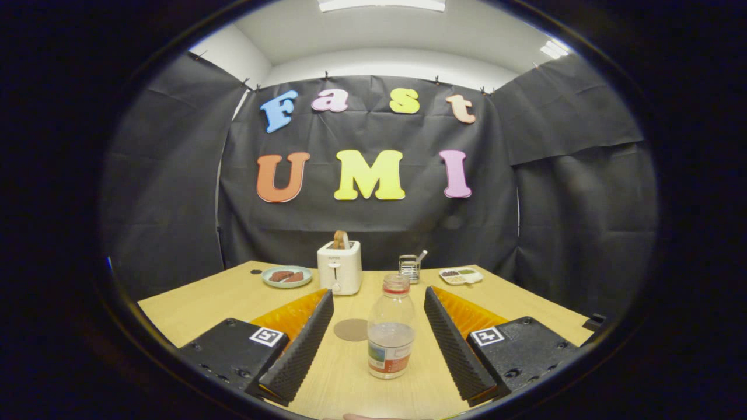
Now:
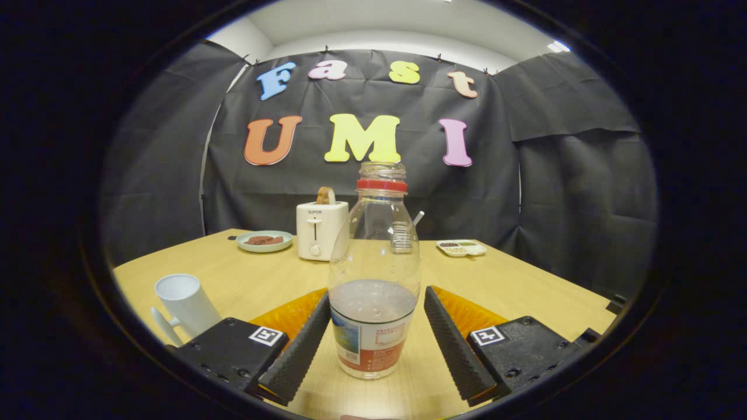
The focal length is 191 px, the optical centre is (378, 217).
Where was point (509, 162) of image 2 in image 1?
[507, 187]
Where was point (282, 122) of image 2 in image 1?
[290, 158]
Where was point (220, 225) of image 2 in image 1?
[238, 256]
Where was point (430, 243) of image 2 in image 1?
[434, 272]
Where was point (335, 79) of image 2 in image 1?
[338, 111]
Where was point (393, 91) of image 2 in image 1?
[394, 123]
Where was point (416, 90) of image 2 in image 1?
[417, 120]
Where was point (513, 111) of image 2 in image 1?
[510, 133]
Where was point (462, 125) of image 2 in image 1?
[461, 155]
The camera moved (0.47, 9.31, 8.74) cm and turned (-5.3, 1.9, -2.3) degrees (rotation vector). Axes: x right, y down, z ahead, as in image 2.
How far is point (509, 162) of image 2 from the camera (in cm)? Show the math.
Same point in image 1: (507, 187)
Lens distortion: too large to triangulate
Depth by eye ≈ 86.1 cm
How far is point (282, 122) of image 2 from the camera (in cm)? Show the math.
Same point in image 1: (290, 158)
Lens distortion: too large to triangulate
Depth by eye ≈ 77.7 cm
